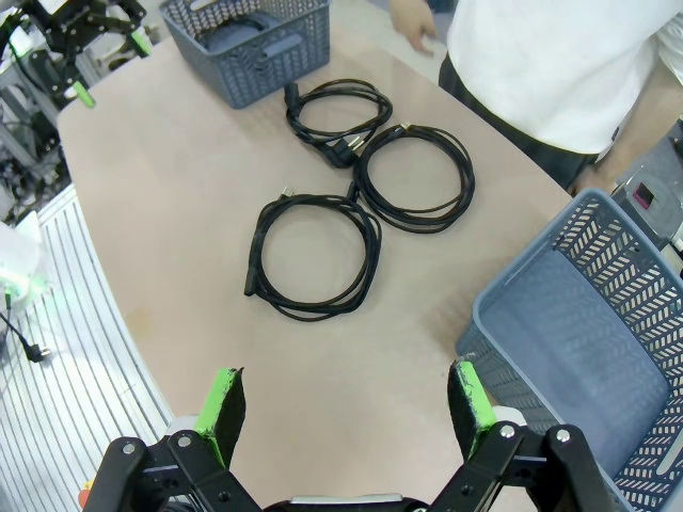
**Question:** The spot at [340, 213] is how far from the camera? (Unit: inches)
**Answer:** The spot at [340, 213] sits about 19.6in away.

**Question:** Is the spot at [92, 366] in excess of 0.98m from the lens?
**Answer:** No

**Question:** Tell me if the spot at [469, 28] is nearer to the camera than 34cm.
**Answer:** No

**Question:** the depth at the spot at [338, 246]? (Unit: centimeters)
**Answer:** I'd say 47.8cm.

